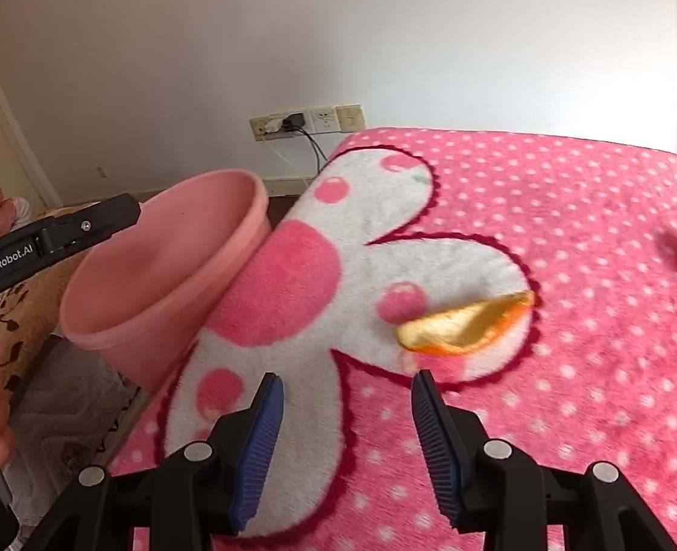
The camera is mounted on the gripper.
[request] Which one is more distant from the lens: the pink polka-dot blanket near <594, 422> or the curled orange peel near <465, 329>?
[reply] curled orange peel
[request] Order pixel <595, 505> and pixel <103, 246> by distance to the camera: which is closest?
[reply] pixel <595, 505>
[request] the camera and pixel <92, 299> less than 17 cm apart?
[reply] no
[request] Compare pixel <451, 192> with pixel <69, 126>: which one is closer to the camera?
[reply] pixel <451, 192>
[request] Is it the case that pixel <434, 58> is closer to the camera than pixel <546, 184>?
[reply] no
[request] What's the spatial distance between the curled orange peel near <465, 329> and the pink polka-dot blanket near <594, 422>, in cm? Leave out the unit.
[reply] 7.9
